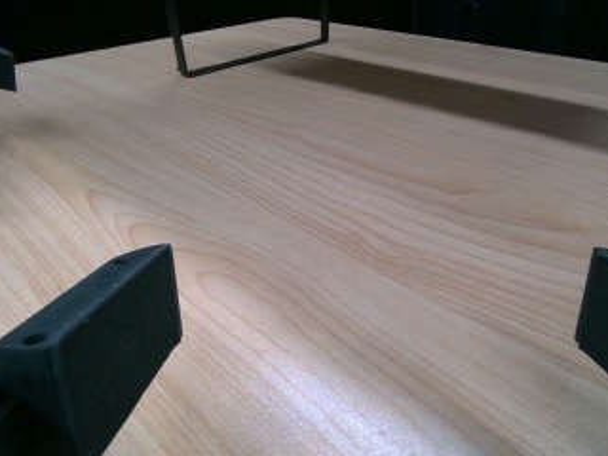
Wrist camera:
Find the real distance, not the image one, between the point at [337, 82] and the point at [555, 358]. In inches, please. Return JSON. -> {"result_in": 5.8}
Find the real distance, not the image one, between the point at [493, 105] and the point at [515, 94]. In inches, please. Return JSON. -> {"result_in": 0.8}
Find the real distance, not the image one, between the point at [436, 80] and the point at [344, 217]. In inches, please. Return JSON. -> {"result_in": 4.6}
the depth at the point at [555, 358]? In inches, please. Return JSON. -> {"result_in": 2.4}
What's the distance to the point at [515, 94] from the camera position? In inches, please. Return JSON. -> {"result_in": 6.4}
The point at [223, 335] closer than 2 inches to the lens? Return JSON. -> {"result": false}
